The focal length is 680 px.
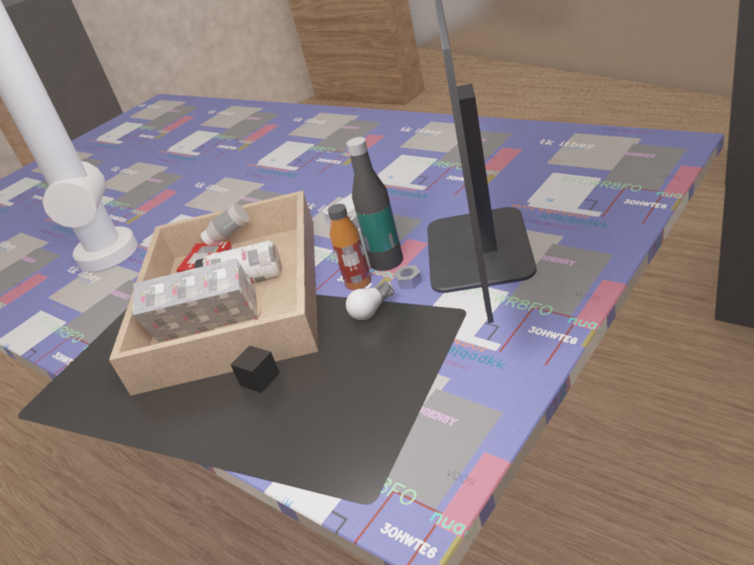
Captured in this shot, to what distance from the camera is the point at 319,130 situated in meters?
1.760

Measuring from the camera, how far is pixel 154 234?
1317 millimetres

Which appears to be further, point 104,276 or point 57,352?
point 104,276

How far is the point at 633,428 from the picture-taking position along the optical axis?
1.794 meters

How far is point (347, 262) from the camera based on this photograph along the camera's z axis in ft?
3.668

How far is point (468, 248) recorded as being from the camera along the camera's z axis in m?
1.160

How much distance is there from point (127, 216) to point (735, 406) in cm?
160.2

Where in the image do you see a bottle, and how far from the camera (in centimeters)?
[225,224], 128.1 centimeters

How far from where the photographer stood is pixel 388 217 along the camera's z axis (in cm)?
112.8

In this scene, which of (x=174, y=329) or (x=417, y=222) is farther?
(x=417, y=222)

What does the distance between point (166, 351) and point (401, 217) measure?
1.707 ft

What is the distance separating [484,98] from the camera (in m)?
3.786

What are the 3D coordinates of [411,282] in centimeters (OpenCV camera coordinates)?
(5.7, 0.1, 111.1)

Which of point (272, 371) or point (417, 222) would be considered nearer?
point (272, 371)

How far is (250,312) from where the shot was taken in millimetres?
1117

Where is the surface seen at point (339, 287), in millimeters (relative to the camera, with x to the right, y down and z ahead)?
(-64, 8, 1169)

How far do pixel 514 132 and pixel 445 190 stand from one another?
266 mm

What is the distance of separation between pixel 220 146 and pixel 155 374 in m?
0.936
